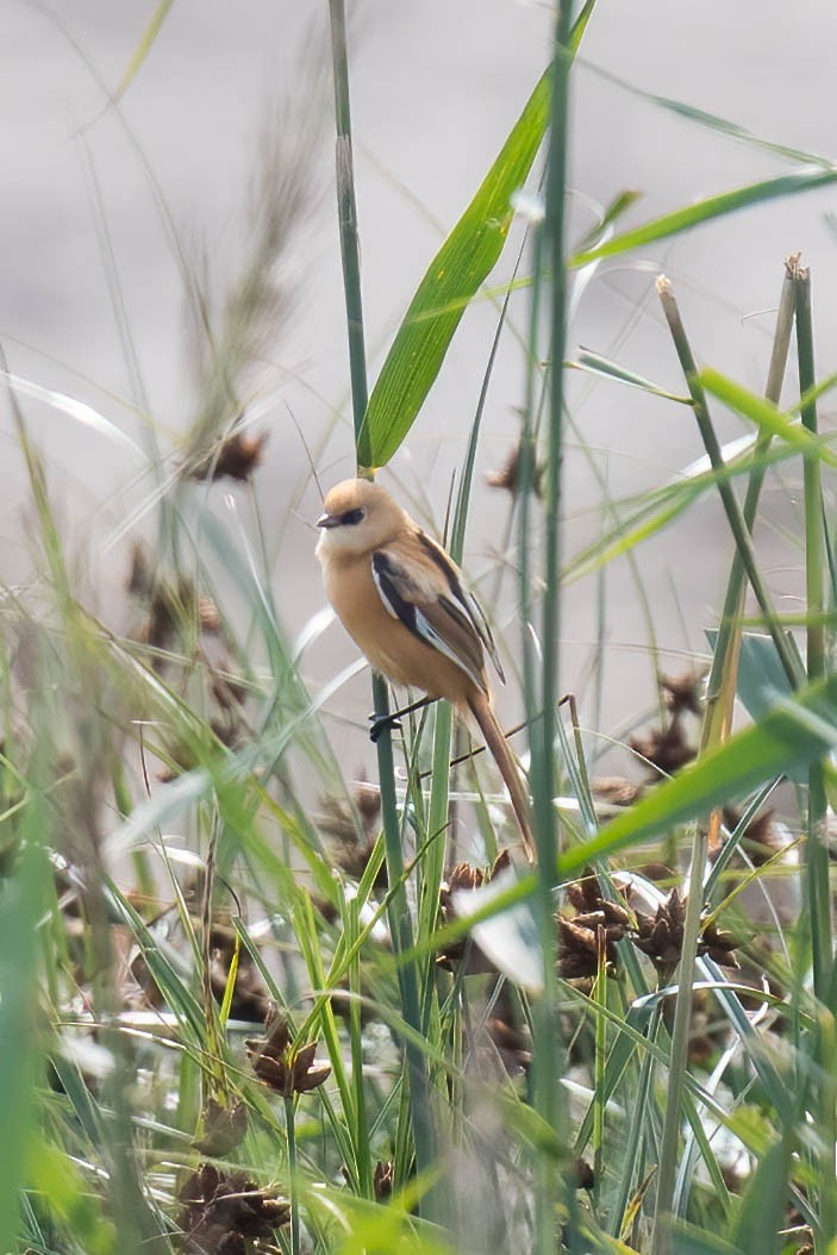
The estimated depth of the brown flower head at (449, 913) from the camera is 28.0in.
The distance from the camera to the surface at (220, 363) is 18.2in.
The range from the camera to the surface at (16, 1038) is 17.1in.
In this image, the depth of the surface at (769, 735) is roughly 18.3in.
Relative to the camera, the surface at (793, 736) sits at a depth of 18.4in.
